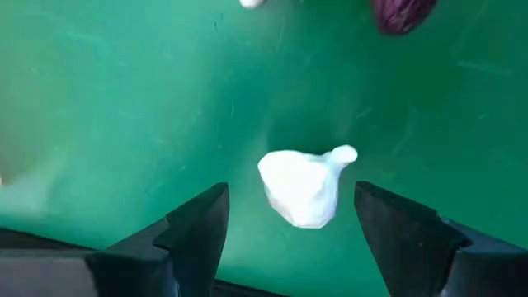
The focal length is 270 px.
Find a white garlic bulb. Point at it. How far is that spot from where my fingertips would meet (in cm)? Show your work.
Where the fingertips would meet: at (290, 197), depth ~ 11.0 cm
White garlic bulb: at (305, 186), depth ~ 10.1 cm
Forward = object depth - fingertip depth = 10.1 - 11.0 = -0.9 cm
Right of the fingertips ~ 0.5 cm
Down from the fingertips ~ -0.6 cm
Total distance = sqrt(forward**2 + right**2 + down**2) = sqrt((-0.9)**2 + 0.5**2 + (-0.6)**2) = 1.2 cm
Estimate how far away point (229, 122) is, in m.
0.12
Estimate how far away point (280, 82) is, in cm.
10.2
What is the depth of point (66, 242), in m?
0.19
